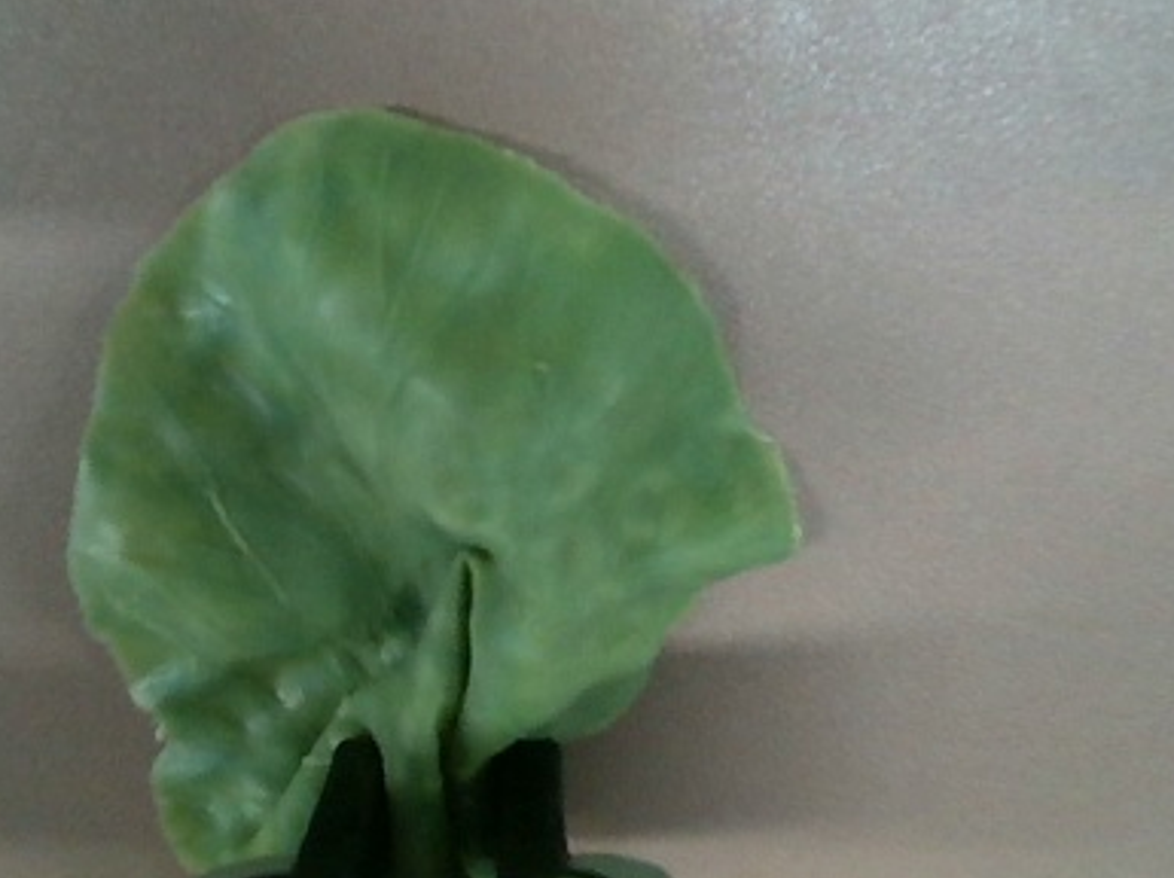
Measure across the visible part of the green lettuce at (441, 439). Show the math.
True span ≈ 9.4 cm
Edges: (166, 830), (604, 210)
Span in pixels = √((604 − 166)² + (830 − 210)²) = 759 px
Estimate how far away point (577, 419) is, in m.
0.13
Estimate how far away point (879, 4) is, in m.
0.14
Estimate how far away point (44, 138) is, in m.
0.14
